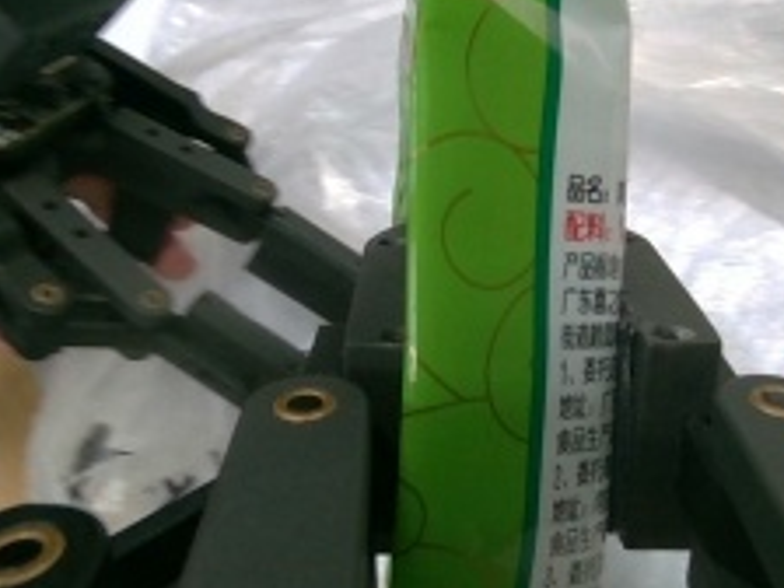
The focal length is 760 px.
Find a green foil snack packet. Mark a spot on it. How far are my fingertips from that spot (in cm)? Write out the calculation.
Where the fingertips would meet: pixel (517, 306), depth ≈ 11.2 cm
Green foil snack packet: pixel (516, 194), depth ≈ 7.5 cm
Forward = object depth − fingertip depth = 7.5 − 11.2 = -3.7 cm
Right of the fingertips ≈ -0.3 cm
Down from the fingertips ≈ -1.3 cm
Total distance = √(forward² + right² + down²) = √((-3.7)² + (-0.3)² + (-1.3)²) = 3.9 cm
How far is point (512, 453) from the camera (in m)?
0.077
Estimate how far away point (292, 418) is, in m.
0.071
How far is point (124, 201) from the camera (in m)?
0.225
